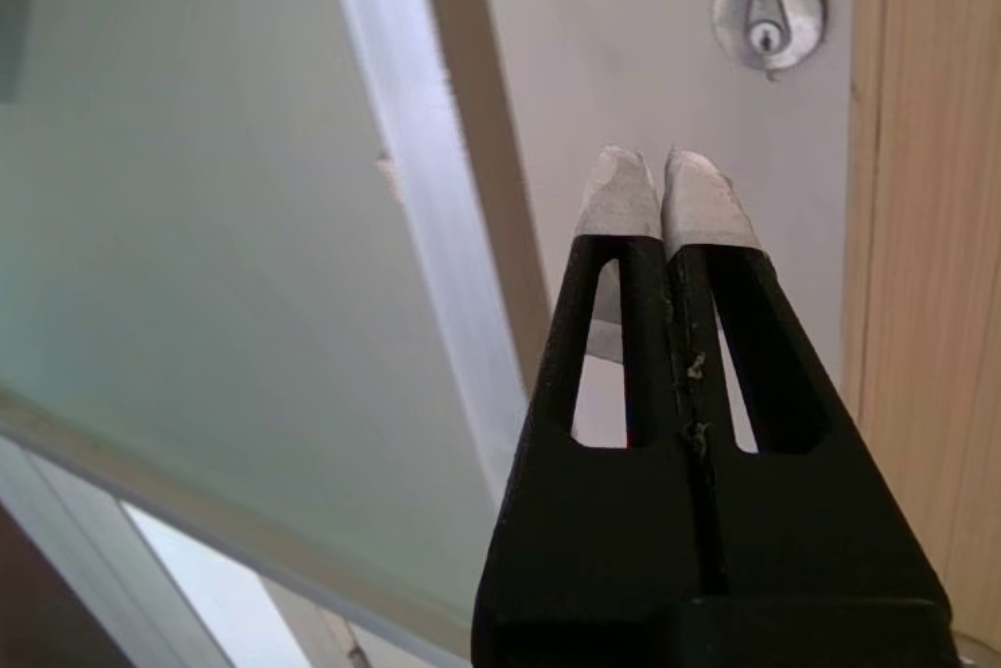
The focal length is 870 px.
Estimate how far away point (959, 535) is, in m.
0.302
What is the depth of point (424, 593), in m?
0.428
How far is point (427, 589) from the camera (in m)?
0.424
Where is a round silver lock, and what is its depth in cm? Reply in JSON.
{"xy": [767, 7], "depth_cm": 34.7}
